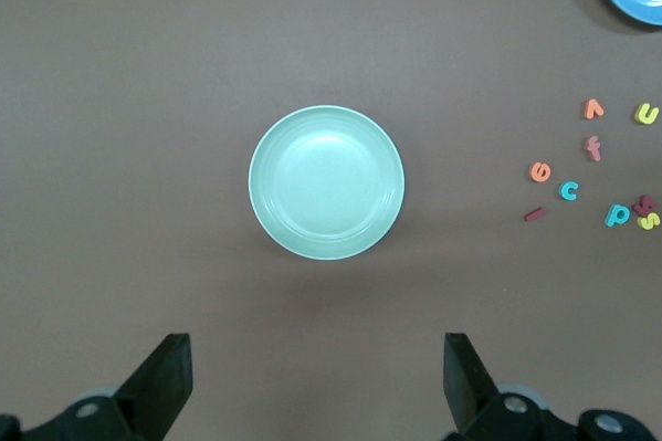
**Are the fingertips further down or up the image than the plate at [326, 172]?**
Down

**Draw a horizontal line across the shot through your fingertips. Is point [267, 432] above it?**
No

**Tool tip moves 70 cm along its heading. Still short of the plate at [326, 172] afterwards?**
No

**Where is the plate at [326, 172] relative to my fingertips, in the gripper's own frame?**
Left 1.6 cm, up 3.7 cm, forward 40.0 cm

